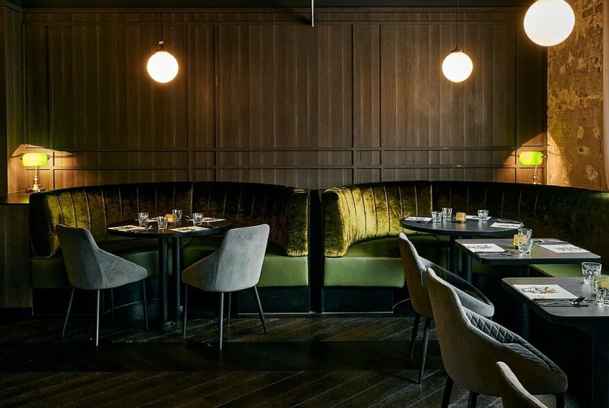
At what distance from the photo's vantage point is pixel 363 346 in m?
4.33

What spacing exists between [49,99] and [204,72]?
170 cm

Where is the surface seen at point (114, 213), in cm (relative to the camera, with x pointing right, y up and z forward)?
(-182, -9, 600)

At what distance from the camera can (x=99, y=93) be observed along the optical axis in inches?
267

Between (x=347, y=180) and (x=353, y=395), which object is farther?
(x=347, y=180)

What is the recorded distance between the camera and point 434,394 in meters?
3.46

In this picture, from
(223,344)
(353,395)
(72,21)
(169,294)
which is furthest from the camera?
(72,21)

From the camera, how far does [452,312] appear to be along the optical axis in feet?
7.88

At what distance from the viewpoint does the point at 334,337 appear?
4562 mm

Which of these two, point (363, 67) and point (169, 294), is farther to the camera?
point (363, 67)

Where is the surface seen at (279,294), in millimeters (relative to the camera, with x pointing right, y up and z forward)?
(-205, -755, 5230)

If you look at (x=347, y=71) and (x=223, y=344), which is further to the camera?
(x=347, y=71)

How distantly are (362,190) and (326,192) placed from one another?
79 cm

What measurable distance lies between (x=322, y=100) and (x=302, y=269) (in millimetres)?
2328

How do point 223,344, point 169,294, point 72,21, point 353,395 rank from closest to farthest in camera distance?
point 353,395 < point 223,344 < point 169,294 < point 72,21

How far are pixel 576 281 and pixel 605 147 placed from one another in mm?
2622

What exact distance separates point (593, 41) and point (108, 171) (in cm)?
499

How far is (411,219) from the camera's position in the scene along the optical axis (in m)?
5.10

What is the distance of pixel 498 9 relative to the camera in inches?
267

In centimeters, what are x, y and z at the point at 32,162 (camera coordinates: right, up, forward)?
(-277, 43, 637)

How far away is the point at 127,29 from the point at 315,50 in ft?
6.71

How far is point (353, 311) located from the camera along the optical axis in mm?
5230

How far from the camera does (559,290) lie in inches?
109
